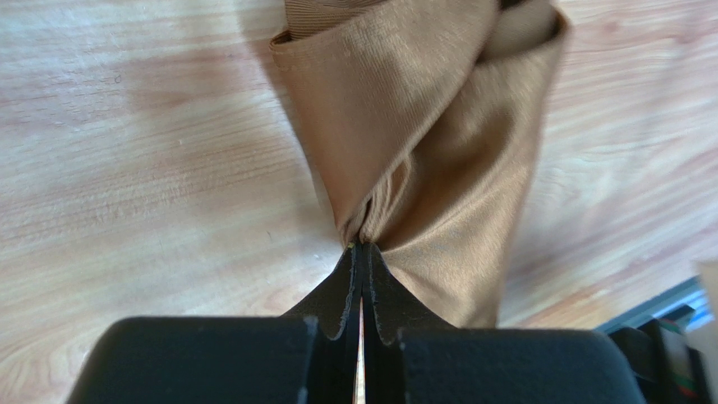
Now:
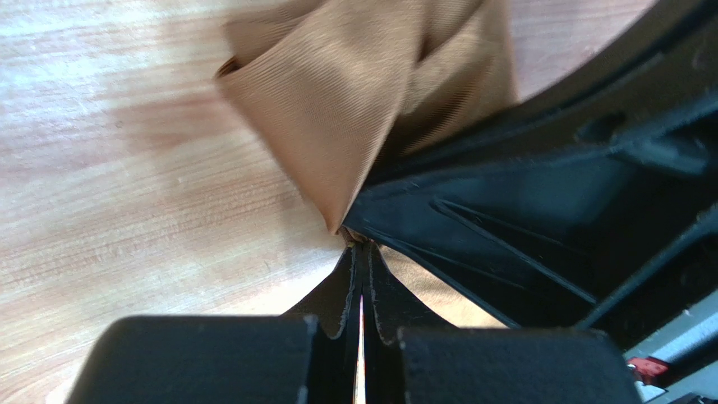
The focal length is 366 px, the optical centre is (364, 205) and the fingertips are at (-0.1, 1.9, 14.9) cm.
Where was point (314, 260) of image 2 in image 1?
[316, 233]
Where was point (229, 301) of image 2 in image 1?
[231, 270]
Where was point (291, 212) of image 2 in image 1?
[294, 181]
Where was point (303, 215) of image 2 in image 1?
[306, 184]
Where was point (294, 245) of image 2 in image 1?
[297, 216]
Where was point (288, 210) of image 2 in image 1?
[291, 179]
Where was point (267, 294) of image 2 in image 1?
[269, 265]
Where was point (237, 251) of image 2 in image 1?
[239, 218]
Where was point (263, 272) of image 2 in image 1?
[266, 242]
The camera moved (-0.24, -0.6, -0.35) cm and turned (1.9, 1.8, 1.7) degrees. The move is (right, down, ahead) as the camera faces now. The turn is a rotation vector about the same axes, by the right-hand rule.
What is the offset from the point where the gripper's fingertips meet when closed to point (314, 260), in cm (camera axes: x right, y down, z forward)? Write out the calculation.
Same point in image 1: (316, 233)
Lens distortion: small
Corrected for the turn = (316, 233) rotated by (-1.9, -1.8, -1.7) degrees = (305, 247)
Parallax in y = 247 - 260 = -13 px
Pixels from centre = 247 - 205 = 42 px
Depth = (focal length · move down - pixels from centre · move ahead) / parallax = (366 · (-0.6) - 42 · (-0.35)) / (-13) = (-219.6 - (-14.7)) / (-13) = -204.9 / (-13) = 15.8 cm
Right of the camera = (x - centre x) · depth / focal length = (314 - 364) · 15.8 / 366 = -2.2 cm
Down from the camera = (y - centre y) · depth / focal length = (260 - 205) · 15.8 / 366 = 2.4 cm
From the fingertips = (right, down, depth) - fingertips = (-2.2, 2.4, 15.8) - (-0.1, 1.9, 14.9) = (-2.1, 0.5, 0.9) cm
If I closed now, would that point be between the fingertips? maybe
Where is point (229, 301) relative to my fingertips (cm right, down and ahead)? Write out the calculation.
Same point in image 1: (231, 270)
Lens distortion: small
Corrected for the turn = (231, 270) rotated by (-1.9, -1.8, -1.7) degrees = (219, 288)
Parallax in y = 288 - 301 = -13 px
Pixels from centre = 288 - 205 = 83 px
Depth = (focal length · move down - pixels from centre · move ahead) / parallax = (366 · (-0.6) - 83 · (-0.35)) / (-13) = (-219.6 - (-29.05)) / (-13) = -190.55 / (-13) = 14.7 cm
Right of the camera = (x - centre x) · depth / focal length = (229 - 364) · 14.7 / 366 = -5.4 cm
Down from the camera = (y - centre y) · depth / focal length = (301 - 205) · 14.7 / 366 = 3.9 cm
From the fingertips = (right, down, depth) - fingertips = (-5.4, 3.9, 14.7) - (-0.1, 1.9, 14.9) = (-5.3, 2.0, -0.2) cm
If I closed now, would that point be between the fingertips? no
